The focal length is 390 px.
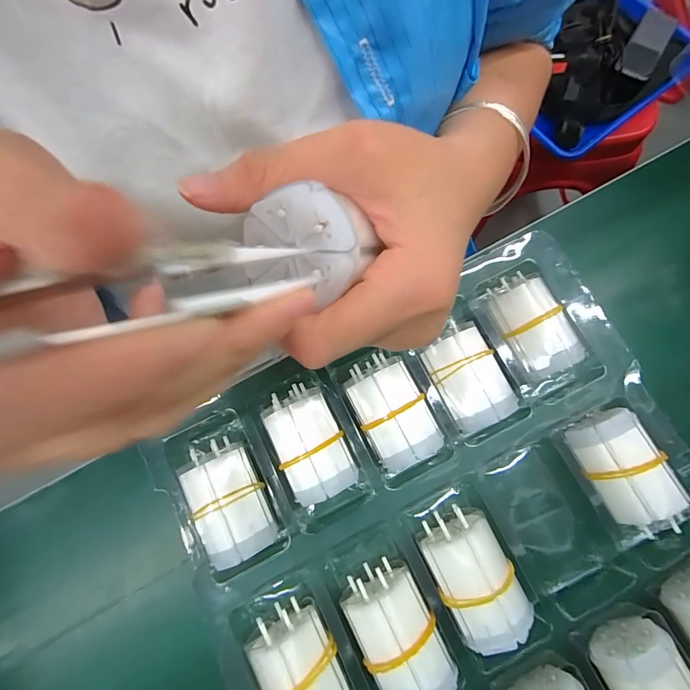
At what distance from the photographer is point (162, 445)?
0.23 m

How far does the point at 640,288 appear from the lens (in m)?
0.35

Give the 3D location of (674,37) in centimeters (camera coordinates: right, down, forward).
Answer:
(53.2, -49.6, 62.8)

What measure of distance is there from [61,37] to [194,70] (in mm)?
43

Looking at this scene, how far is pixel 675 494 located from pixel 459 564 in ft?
0.40

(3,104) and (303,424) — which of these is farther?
(303,424)

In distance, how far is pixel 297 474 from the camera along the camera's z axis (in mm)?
211

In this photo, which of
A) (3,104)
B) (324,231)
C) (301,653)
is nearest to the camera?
(324,231)

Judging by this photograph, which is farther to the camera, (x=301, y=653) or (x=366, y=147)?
(x=301, y=653)

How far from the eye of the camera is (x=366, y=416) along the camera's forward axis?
0.736 feet

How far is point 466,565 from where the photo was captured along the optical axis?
200 millimetres

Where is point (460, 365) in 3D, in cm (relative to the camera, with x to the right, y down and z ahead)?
(6.7, 1.2, 22.7)

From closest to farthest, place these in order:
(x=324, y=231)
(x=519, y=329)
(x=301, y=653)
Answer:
(x=324, y=231)
(x=301, y=653)
(x=519, y=329)

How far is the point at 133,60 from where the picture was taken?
0.462ft

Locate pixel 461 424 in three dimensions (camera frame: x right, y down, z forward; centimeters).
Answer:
(6.8, 4.6, 22.7)

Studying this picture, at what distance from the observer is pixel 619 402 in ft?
0.77

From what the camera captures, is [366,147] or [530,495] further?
[530,495]

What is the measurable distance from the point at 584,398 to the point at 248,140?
0.24 metres

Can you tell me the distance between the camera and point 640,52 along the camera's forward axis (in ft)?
1.99

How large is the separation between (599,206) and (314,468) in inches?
14.79

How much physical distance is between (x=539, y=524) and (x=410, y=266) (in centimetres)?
20.7

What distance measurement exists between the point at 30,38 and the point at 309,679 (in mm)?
283

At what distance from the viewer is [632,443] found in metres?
0.21
